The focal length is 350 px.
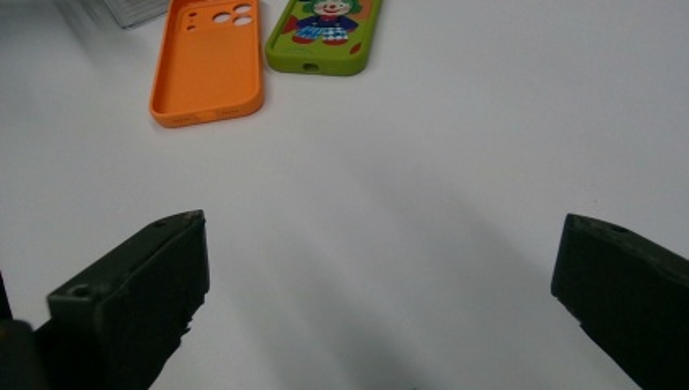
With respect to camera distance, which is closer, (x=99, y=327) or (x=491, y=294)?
(x=99, y=327)

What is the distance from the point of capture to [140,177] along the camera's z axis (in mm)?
214

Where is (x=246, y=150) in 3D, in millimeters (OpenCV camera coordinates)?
(-61, -28, 220)

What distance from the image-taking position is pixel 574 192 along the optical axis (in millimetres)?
185

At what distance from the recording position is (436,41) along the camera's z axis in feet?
0.880

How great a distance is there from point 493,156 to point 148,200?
0.201 m

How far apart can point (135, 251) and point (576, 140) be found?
0.743ft

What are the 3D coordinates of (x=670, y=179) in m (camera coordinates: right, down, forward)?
(0.172, -0.008, 0.185)

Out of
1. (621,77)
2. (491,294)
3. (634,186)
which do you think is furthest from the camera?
(621,77)

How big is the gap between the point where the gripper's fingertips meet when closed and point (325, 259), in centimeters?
7.0

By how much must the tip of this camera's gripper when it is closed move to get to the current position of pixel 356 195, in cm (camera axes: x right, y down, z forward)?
(-0.2, -0.6, 8.2)

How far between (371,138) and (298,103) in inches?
2.37

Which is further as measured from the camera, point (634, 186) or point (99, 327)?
point (634, 186)

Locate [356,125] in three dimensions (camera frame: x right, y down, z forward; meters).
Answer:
(0.008, -0.044, 0.224)

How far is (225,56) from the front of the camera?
0.896 feet

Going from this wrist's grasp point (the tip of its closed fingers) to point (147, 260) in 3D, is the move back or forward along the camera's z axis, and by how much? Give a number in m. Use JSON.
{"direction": "back", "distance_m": 0.047}

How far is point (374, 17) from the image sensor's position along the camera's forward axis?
10.81 inches

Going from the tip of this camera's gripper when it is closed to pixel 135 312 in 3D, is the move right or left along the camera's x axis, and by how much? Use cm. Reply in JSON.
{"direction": "left", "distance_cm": 4.5}

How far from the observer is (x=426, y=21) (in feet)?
0.931

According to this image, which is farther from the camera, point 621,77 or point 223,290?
point 621,77

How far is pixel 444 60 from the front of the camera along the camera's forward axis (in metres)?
0.254

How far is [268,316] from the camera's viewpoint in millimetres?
161

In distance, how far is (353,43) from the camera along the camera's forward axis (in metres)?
0.256

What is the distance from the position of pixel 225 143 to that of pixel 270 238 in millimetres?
78

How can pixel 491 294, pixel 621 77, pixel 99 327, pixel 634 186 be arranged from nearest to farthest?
pixel 99 327, pixel 491 294, pixel 634 186, pixel 621 77

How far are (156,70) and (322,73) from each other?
12.2 cm

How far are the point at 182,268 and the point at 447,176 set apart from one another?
0.156 m
